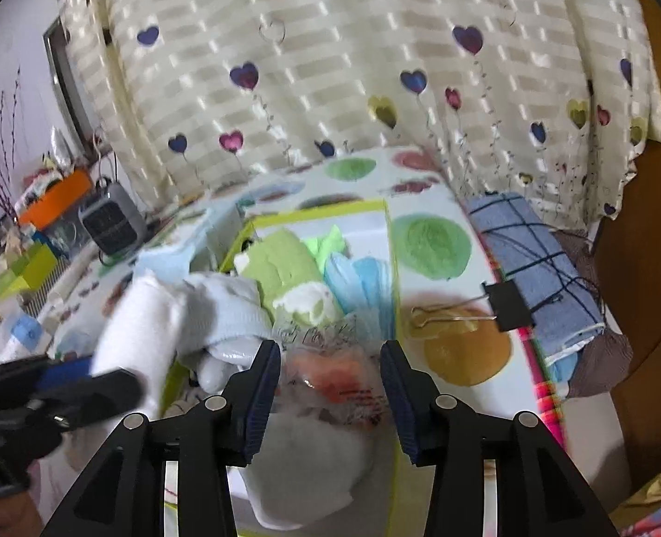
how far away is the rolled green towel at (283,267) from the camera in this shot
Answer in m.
0.206 m
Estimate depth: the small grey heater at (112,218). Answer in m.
0.391 m
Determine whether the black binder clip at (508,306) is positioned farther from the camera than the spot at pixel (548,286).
no
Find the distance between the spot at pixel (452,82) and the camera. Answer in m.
0.432 m
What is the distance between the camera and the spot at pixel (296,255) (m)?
0.212 m
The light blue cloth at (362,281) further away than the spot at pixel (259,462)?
yes
